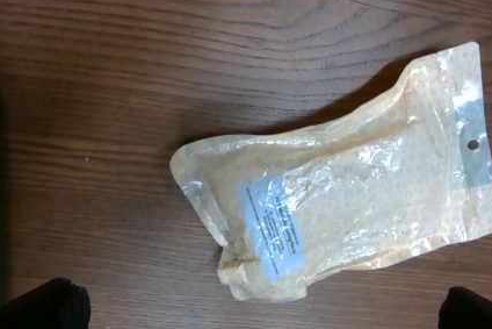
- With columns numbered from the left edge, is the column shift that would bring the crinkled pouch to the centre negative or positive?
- negative
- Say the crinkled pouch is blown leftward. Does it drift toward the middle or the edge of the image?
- the middle
